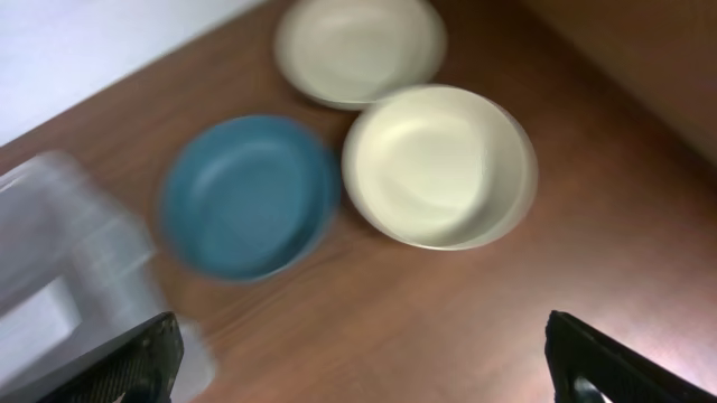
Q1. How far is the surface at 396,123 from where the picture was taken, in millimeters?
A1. 469 mm

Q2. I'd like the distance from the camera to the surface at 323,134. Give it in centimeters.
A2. 48.8 cm

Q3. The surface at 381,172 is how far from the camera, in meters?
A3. 0.461 m

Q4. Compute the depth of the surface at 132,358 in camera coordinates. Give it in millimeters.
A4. 79 mm

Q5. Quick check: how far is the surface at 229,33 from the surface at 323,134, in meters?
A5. 0.244 m

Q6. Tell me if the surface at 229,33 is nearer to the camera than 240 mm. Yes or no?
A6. No

